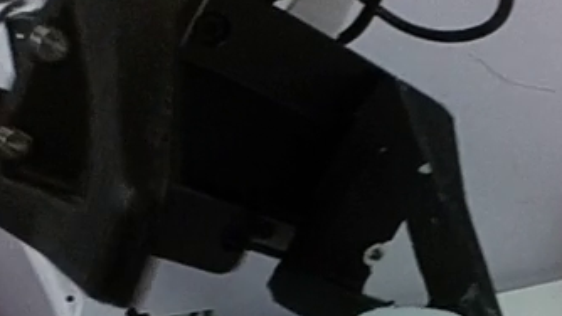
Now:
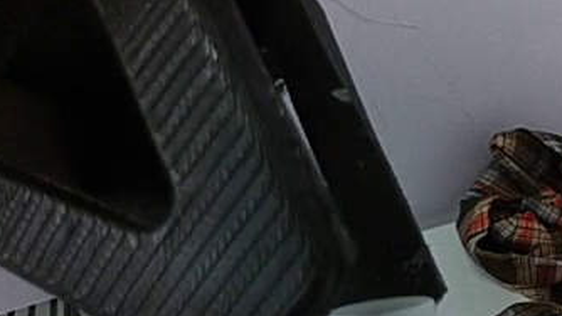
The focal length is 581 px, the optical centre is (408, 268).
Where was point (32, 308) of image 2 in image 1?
out of view
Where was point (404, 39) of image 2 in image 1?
[542, 102]
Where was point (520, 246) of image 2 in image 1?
out of view
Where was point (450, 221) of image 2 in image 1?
out of view
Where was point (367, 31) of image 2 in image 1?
[508, 92]
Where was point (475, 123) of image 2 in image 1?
out of view
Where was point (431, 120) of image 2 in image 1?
out of view
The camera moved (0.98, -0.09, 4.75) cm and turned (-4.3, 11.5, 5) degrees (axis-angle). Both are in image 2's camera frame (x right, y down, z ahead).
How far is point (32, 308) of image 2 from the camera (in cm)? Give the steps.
Match in image 1: out of view, so can't triangulate
Estimated depth ≈ 58.5 cm
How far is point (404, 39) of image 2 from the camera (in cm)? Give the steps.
Match in image 1: (542, 102)
Lens distortion: too large to triangulate
Estimated depth ≈ 59.7 cm
